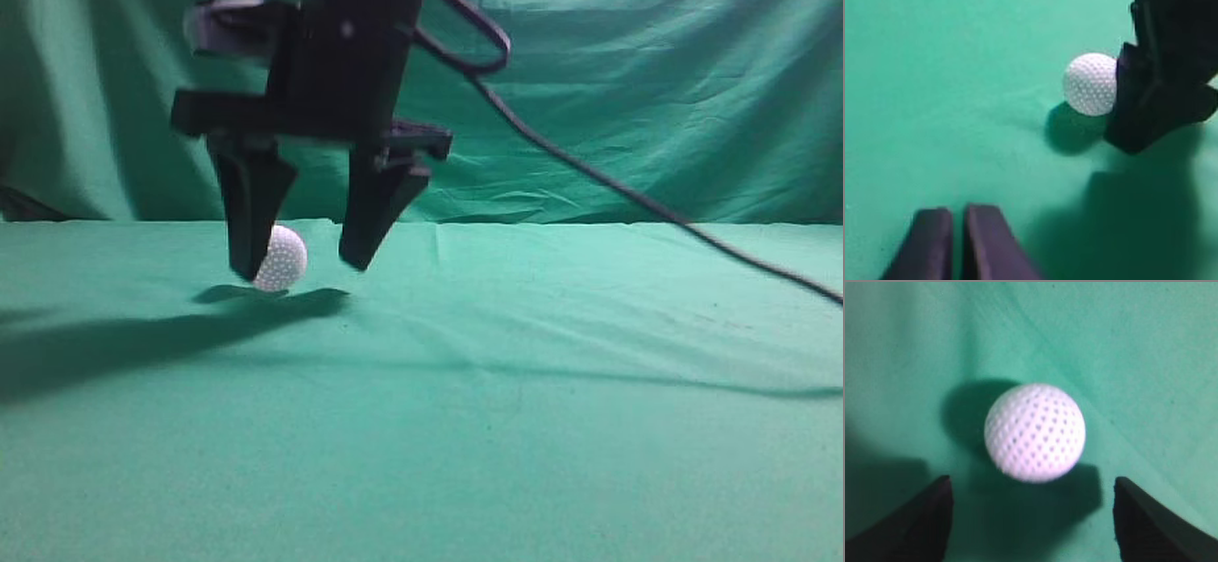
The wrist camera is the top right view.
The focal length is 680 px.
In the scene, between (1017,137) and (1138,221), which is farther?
(1017,137)

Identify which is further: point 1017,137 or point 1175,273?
point 1017,137

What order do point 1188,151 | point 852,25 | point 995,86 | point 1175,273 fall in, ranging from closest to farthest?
point 1175,273, point 1188,151, point 995,86, point 852,25

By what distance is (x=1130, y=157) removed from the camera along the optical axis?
1.416ft

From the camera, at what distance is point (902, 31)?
517mm

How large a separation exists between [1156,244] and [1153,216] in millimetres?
18

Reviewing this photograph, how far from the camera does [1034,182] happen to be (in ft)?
1.372

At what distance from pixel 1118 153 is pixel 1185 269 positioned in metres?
0.084

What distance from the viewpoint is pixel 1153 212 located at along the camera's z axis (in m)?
0.403

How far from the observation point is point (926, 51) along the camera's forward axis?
500 mm

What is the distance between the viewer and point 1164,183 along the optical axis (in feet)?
1.370

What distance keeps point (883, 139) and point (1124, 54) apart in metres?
0.163

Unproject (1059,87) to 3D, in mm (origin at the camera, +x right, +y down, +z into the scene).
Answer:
(19, -36, 473)

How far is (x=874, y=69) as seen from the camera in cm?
48.6

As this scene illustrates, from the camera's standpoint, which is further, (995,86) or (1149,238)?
(995,86)

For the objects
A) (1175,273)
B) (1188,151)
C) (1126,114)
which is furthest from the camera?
(1188,151)

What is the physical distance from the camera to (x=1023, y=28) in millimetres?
518

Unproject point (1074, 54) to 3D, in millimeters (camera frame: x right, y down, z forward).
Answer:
(31, -62, 497)

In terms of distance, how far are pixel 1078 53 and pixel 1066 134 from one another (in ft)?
0.263

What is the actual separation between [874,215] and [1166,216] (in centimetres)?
16.7

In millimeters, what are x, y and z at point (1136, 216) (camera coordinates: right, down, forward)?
(59, 43, 402)

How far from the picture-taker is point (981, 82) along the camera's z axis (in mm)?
477

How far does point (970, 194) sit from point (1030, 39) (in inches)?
5.91
